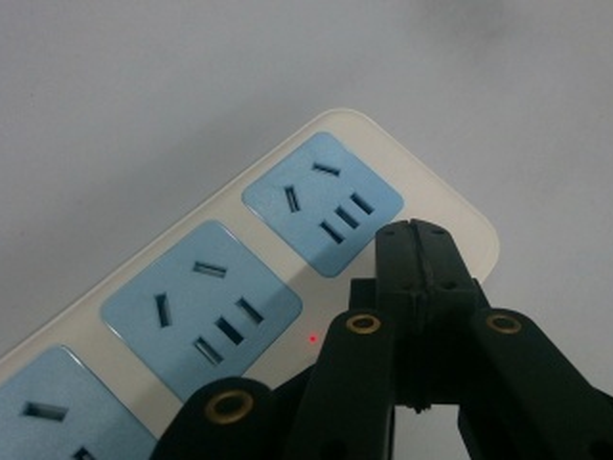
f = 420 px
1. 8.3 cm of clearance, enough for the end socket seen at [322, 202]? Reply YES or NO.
YES
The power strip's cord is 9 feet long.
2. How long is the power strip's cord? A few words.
9 feet
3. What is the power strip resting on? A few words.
A plain pale surface
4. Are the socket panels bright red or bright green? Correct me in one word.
Blue
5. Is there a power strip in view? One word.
Yes
